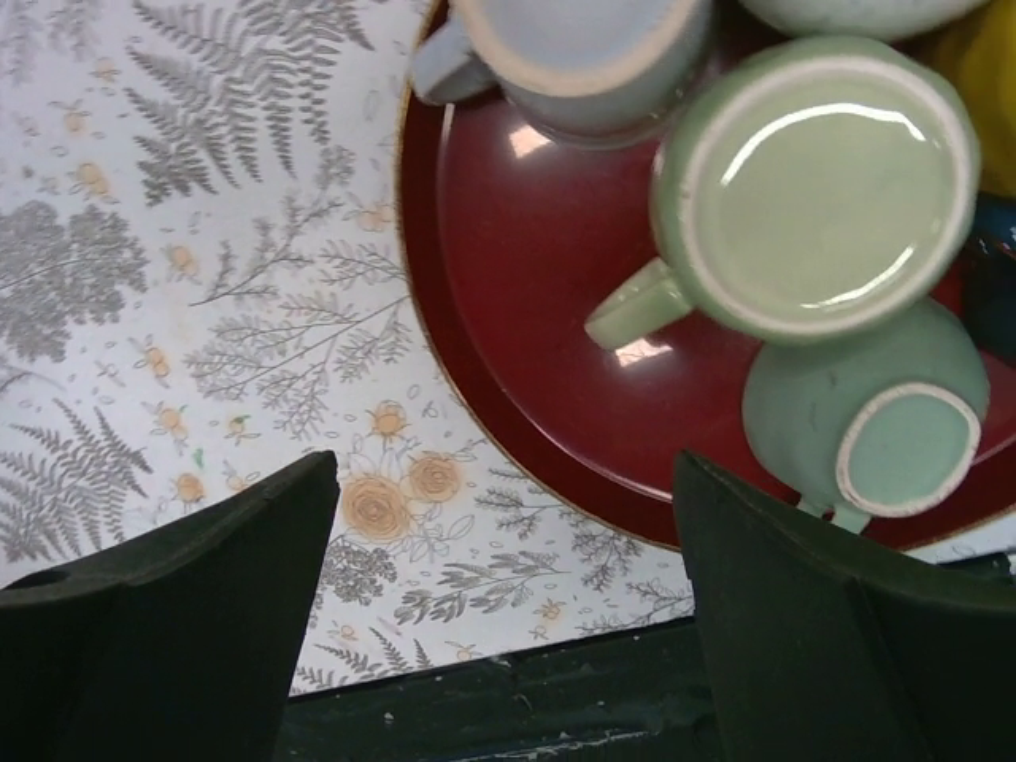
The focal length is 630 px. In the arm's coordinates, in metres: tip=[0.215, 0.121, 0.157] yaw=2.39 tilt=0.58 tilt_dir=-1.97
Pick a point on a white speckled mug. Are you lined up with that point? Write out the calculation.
White speckled mug: at (594, 70)
Spot straight below the gripper: (578, 331)
Offset right in the picture ≈ 0.012 m
Offset up in the picture ≈ 0.092 m
Picture right, in the arm's axes = (cos(yaw), sin(yaw)) = (cos(2.39), sin(2.39)) = (-0.731, 0.683)
Picture up, in the arm's axes = (-sin(yaw), cos(yaw)) = (-0.683, -0.731)
Move = offset right * picture right + offset up * picture up = 0.012 * (-0.731, 0.683) + 0.092 * (-0.683, -0.731) = (-0.072, -0.059) m
Target = tip + move = (0.215, 0.121) + (-0.072, -0.059) = (0.143, 0.062) m
Length of the move = sqrt((-0.072)^2 + (-0.059)^2) = 0.093 m
Lined up (within 0.02 m)? 0.093 >= 0.02, so no
